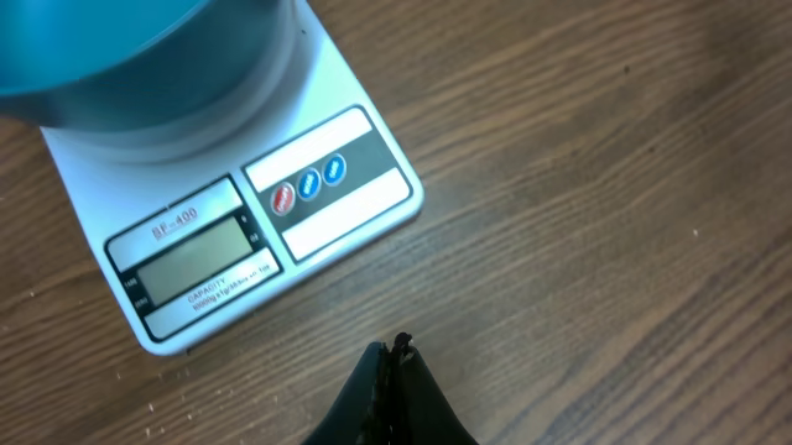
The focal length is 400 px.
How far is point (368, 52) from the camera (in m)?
0.237
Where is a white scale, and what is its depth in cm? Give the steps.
Position in the image: (215, 223)
Edge pixels: (93, 250), (370, 102)
Size in pixels = √((370 − 93)² + (250 − 102)²) = 314 px
Actual size ≈ 15.1 cm
Distance from the camera = focal length × actual size ÷ size in pixels = 400 × 15.1 ÷ 314 = 19.2 cm
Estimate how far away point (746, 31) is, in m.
0.236
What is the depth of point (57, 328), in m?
0.201
